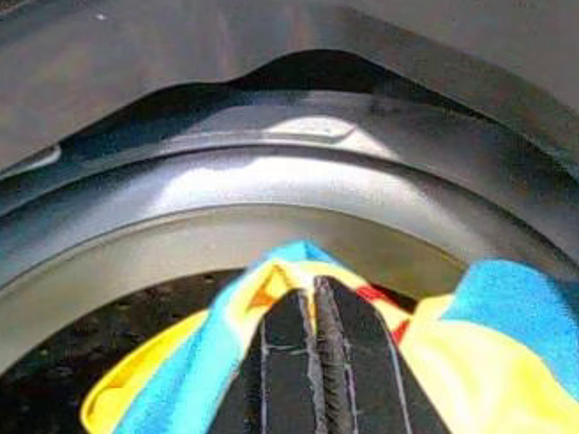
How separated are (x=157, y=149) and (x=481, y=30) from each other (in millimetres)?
175

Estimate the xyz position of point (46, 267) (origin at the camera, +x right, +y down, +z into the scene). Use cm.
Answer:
(-13.0, 2.7, 37.5)

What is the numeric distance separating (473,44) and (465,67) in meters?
0.011

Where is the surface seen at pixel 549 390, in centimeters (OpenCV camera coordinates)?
(8.6, 5.8, 24.7)

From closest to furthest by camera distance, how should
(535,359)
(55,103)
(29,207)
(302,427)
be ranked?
(302,427) < (535,359) < (55,103) < (29,207)

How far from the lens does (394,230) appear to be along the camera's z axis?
1.221ft

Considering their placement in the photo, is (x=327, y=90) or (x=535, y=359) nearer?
(x=535, y=359)

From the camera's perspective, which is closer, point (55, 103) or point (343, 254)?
point (55, 103)

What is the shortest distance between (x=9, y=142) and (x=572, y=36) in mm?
215

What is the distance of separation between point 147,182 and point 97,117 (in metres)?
0.075

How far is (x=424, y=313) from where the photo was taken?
30.6 centimetres

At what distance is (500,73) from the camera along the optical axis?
0.273 meters

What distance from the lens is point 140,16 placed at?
0.296 m

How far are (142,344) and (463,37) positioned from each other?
0.892ft

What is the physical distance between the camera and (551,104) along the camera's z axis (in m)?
0.257

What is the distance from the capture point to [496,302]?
27.8cm

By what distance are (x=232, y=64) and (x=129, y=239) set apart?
0.119 metres

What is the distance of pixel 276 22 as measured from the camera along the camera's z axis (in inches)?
12.64

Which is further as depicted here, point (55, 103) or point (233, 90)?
point (233, 90)

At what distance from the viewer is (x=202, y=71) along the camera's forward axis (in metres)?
0.326

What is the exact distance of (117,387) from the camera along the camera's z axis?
405 mm

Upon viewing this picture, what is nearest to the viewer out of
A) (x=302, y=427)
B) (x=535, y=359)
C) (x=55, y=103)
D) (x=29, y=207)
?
(x=302, y=427)

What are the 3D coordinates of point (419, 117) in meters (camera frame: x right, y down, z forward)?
(0.062, -0.049, 0.357)
